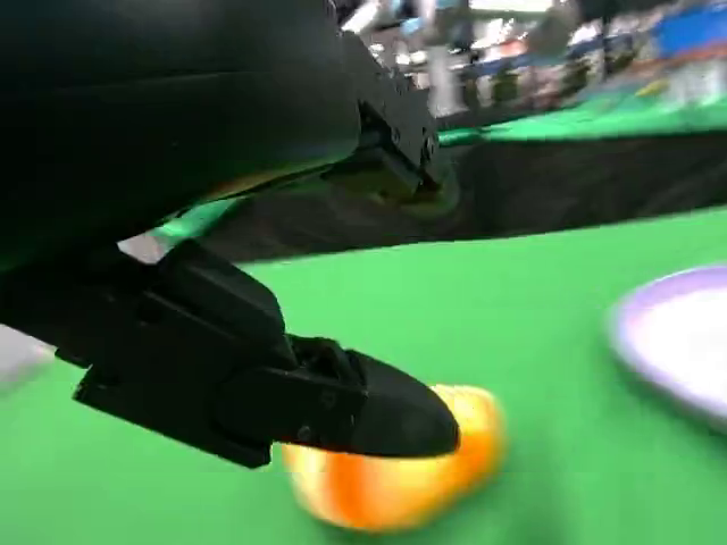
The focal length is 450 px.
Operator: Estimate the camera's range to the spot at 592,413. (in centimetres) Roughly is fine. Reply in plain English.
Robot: 24 centimetres or so.
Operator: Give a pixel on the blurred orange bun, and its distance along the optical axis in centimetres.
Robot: 398,483, 18 centimetres
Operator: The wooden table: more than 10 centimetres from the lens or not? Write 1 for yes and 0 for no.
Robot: This photo doesn't show any wooden table.
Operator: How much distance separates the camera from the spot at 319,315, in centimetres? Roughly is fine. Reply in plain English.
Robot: Depth: 45 centimetres.
